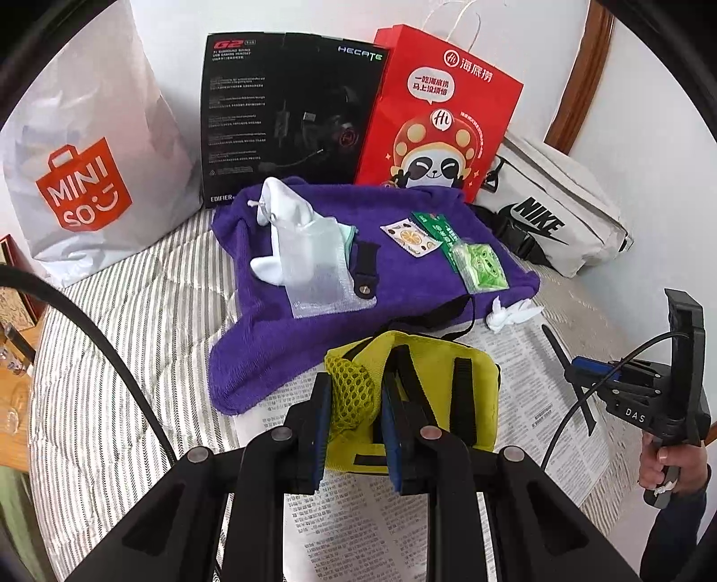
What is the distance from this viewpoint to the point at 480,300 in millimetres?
261

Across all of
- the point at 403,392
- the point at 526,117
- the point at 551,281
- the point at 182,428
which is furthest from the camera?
the point at 526,117

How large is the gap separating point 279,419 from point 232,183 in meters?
0.285

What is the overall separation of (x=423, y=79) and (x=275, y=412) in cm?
40.5

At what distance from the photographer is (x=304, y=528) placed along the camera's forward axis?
0.137 m

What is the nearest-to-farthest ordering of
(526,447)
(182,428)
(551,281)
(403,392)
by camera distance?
1. (403,392)
2. (182,428)
3. (526,447)
4. (551,281)

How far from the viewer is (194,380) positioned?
186 mm

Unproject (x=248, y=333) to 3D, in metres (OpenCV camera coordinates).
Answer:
(-0.073, 0.016, 0.179)

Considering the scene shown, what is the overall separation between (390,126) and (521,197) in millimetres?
261

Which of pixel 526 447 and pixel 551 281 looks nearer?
pixel 526 447

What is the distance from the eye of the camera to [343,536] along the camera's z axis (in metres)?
0.137

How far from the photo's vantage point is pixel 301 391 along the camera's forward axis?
0.201 metres

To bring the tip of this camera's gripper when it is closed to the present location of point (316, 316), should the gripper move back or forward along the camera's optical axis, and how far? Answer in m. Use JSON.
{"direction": "forward", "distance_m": 0.070}

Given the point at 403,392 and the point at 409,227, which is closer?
the point at 403,392

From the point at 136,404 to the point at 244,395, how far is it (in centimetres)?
9.8

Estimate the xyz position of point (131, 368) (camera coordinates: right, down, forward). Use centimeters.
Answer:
(-19.0, 5.0, 17.3)

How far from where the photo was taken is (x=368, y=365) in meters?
0.119

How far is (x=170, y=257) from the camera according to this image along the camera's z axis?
10.07 inches

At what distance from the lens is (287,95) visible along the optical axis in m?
0.233

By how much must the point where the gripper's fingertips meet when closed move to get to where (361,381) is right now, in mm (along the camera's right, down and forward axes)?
(3, -5, -19)

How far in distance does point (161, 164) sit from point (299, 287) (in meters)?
0.202

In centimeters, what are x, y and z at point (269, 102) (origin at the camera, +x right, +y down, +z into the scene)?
(-9.5, -23.4, 23.4)

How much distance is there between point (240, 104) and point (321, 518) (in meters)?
0.390

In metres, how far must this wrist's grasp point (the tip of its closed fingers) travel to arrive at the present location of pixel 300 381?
0.088

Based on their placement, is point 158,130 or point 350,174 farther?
point 350,174

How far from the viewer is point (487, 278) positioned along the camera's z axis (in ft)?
0.956

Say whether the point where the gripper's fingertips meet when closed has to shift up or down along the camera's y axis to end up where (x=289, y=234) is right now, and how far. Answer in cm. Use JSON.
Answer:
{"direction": "up", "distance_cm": 10.7}
